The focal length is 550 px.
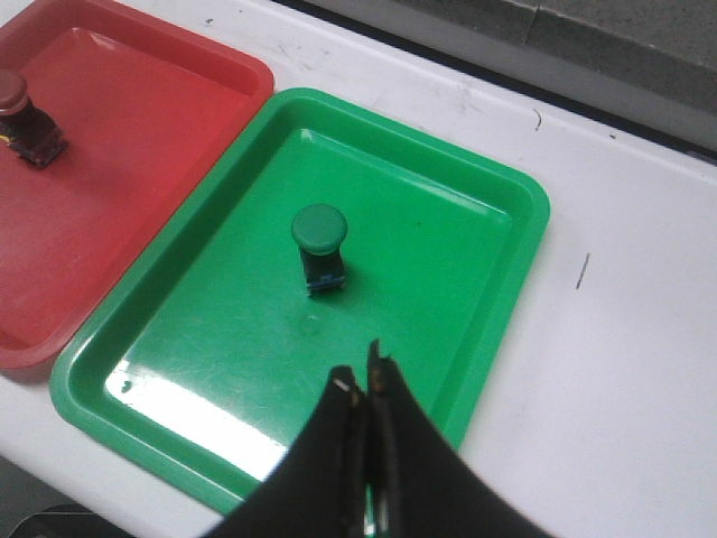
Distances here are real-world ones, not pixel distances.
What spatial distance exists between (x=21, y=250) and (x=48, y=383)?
4.56 inches

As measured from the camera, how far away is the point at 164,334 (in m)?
0.403

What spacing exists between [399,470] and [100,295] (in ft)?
1.184

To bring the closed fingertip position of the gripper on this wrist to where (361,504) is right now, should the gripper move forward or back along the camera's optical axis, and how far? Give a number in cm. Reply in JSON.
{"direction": "back", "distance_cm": 4.0}

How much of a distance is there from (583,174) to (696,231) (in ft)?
0.342

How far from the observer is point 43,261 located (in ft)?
1.399

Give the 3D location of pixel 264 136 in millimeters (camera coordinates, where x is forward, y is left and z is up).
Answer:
(480, 79, 104)

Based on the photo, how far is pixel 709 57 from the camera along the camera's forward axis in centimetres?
44.6

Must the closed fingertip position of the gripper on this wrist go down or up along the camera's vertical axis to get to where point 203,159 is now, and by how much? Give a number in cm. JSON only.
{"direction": "up", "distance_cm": 11.1}

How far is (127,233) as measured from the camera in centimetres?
44.3

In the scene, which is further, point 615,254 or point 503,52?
point 503,52

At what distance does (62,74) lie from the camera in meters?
0.527

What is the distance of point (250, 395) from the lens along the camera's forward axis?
0.385m

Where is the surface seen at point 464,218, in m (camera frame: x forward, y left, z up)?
(0.472, -0.093, 0.032)

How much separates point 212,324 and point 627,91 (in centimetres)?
41.5

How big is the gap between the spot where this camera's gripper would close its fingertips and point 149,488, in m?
0.292

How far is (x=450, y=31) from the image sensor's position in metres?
0.538

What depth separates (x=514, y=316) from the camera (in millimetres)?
426

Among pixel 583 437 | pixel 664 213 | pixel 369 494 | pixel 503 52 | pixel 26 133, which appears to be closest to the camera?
pixel 369 494

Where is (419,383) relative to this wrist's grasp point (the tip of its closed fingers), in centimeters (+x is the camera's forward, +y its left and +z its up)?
(28.1, -4.3, -6.0)

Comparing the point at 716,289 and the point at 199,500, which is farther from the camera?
the point at 716,289

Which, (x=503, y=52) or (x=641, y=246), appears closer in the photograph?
(x=641, y=246)

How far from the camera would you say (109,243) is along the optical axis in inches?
17.22

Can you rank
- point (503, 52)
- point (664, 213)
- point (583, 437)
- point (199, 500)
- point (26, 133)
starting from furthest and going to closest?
point (503, 52)
point (664, 213)
point (26, 133)
point (583, 437)
point (199, 500)

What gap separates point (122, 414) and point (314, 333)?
0.139 m

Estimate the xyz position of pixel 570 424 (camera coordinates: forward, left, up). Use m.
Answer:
(0.388, -0.150, -0.117)

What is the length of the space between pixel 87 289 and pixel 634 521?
39.7cm
